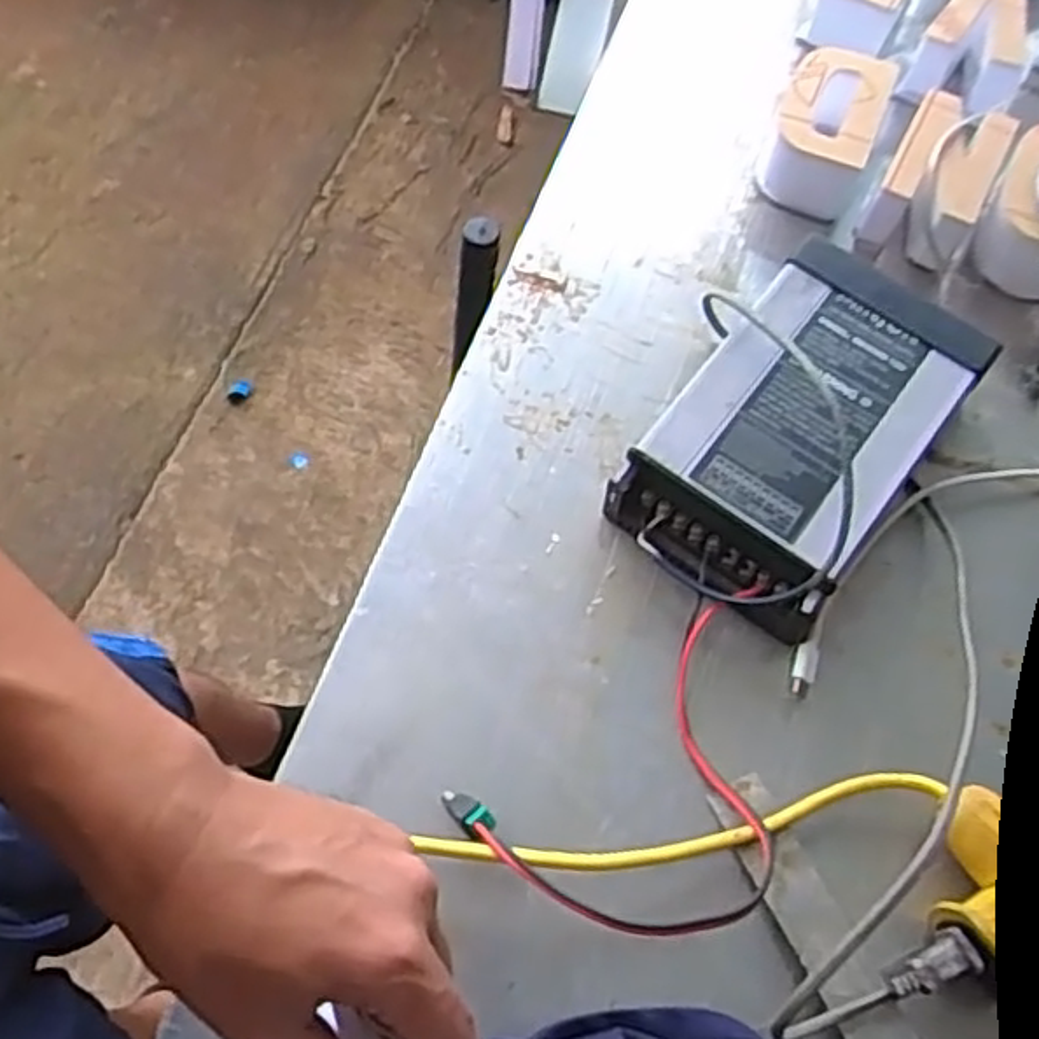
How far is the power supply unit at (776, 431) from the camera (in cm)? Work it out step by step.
Opposite edges: (892, 280), (692, 575)
True size ≈ 17.5 cm
Size in pixels = √((892 − 692)² + (575 − 280)²) = 356 px
Focal length ≈ 1060 px
Distance from the camera = focal length × true size ÷ size in pixels = 1060 × 17.5 ÷ 356 = 52.1 cm
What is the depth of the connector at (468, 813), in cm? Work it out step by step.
Opposite edges: (442, 794), (479, 838)
True size ≈ 2.4 cm
Size in pixels = √((479 − 442)² + (838 − 794)²) = 57 px
Distance from the camera = focal length × true size ÷ size in pixels = 1060 × 2.4 ÷ 57 = 44.6 cm
